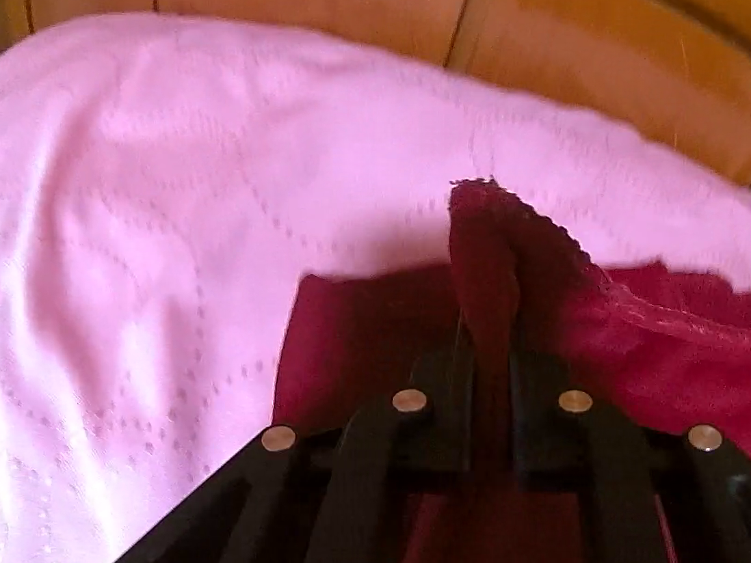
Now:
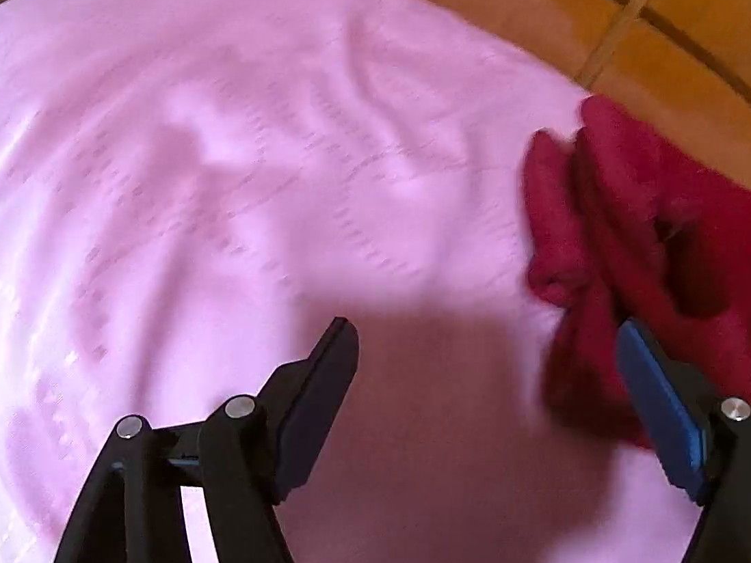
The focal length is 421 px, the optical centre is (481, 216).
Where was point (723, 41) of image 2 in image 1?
out of view
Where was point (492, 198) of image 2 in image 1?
hidden
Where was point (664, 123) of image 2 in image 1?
[591, 81]
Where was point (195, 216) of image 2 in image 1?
out of view
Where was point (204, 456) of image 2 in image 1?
on the gripper
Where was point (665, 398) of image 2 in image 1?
on the gripper
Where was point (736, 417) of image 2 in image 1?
on the gripper
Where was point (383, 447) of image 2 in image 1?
out of view
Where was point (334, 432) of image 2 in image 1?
out of view
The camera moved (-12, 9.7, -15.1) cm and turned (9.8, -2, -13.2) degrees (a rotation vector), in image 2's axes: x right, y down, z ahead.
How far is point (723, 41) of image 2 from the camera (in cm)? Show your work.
Match in image 1: out of view, so can't triangulate
Estimated depth ≈ 46.3 cm
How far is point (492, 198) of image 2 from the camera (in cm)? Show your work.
Match in image 1: hidden, so can't triangulate
Estimated depth ≈ 24.9 cm
